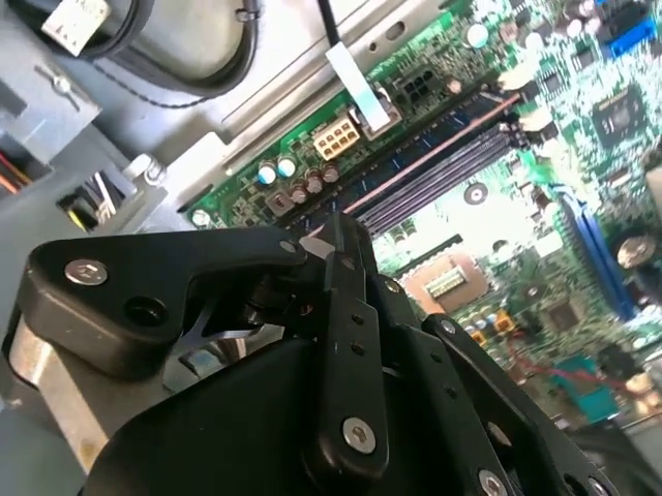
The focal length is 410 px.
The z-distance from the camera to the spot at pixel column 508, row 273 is 23.0 cm.
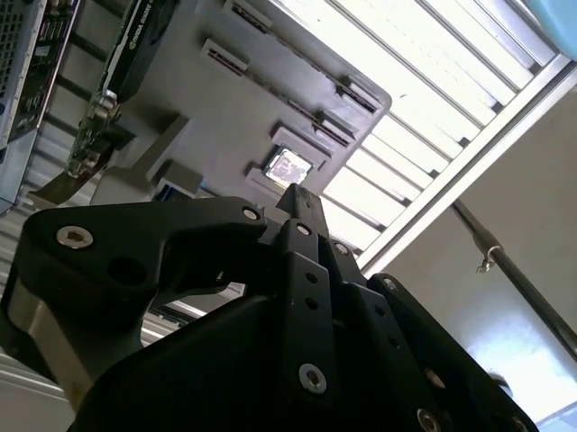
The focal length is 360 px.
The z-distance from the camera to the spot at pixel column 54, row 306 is 6.7 cm.
